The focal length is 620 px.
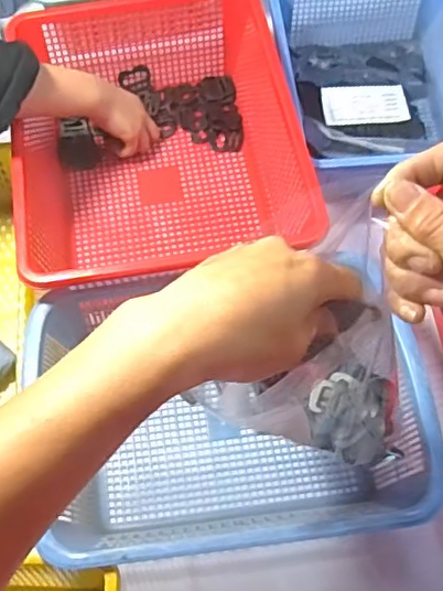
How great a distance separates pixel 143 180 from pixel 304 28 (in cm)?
31.5

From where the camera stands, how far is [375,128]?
818 mm

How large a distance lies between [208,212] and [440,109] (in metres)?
0.334

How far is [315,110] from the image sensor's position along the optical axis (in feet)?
2.698

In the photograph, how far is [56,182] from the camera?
0.760m

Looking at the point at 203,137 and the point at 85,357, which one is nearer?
the point at 85,357

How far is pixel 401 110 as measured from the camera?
0.818 meters

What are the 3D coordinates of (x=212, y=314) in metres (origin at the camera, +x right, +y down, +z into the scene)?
(-0.005, 0.008, 0.256)

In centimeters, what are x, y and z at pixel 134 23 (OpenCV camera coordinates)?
(-11.5, -35.3, 81.6)

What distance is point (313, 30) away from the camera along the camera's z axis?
878 mm

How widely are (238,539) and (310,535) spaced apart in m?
0.058

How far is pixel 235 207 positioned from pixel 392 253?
0.506 metres

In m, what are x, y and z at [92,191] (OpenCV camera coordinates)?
(-0.166, -0.131, 0.781)

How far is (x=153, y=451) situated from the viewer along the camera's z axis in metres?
0.638

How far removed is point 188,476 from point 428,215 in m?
0.433

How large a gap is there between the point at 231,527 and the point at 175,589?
7.8 centimetres

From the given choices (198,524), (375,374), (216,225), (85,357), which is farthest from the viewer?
(216,225)

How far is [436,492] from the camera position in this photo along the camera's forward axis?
525 mm

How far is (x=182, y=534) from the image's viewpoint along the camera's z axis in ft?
1.893

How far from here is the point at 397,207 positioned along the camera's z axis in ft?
0.954

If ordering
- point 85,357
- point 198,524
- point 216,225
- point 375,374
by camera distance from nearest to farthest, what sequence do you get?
point 85,357, point 375,374, point 198,524, point 216,225

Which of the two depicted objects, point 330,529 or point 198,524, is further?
point 198,524

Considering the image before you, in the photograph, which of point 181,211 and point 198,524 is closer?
point 198,524
